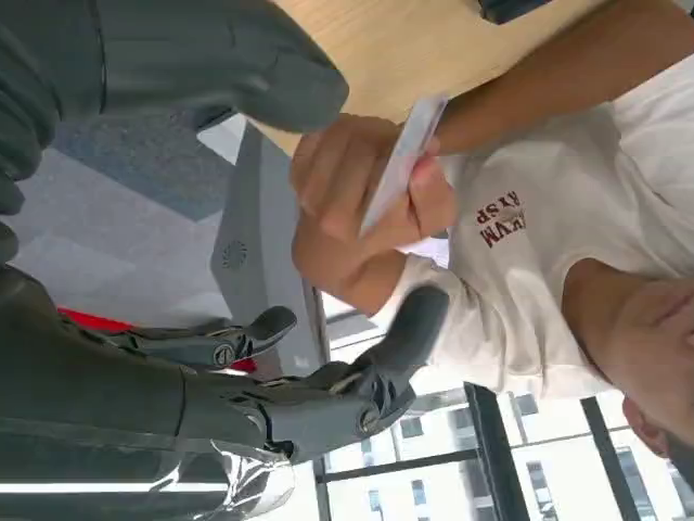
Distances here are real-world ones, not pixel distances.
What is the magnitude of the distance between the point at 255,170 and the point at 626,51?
3.464ft

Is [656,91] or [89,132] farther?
[89,132]

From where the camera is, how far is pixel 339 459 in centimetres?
356.8

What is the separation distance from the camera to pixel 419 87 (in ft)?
1.89

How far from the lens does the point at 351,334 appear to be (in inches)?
140.39

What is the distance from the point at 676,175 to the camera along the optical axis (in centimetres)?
49.4

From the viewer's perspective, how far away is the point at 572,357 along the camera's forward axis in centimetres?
51.7

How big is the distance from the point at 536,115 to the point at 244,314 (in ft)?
2.86

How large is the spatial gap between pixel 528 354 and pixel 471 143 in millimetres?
286

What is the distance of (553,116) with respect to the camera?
584 mm

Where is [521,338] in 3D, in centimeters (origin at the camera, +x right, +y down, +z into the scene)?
(20.2, 9.0, 54.9)

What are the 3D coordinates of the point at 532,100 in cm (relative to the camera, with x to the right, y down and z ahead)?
(22.2, -19.1, 56.5)

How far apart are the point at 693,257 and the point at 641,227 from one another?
5.7 centimetres

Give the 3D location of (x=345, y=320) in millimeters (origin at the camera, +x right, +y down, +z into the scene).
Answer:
(-15, 454, 3534)

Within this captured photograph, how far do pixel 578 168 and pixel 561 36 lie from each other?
5.90 inches

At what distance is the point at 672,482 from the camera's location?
2.63 m

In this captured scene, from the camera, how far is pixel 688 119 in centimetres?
48.6

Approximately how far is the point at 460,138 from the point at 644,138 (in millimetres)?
211

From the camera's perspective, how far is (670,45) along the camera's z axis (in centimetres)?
48.4
